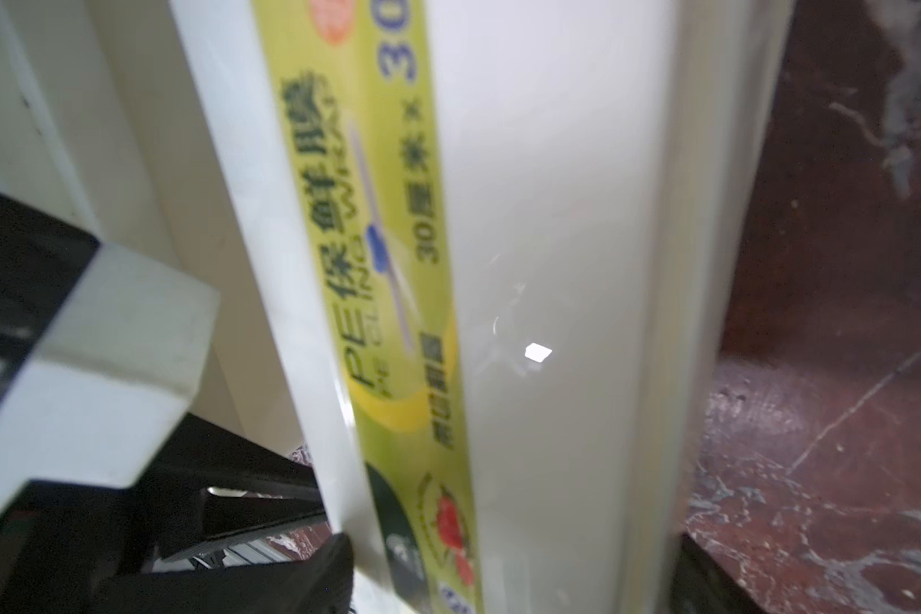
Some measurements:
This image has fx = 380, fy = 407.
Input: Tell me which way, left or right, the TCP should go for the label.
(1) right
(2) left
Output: (2)
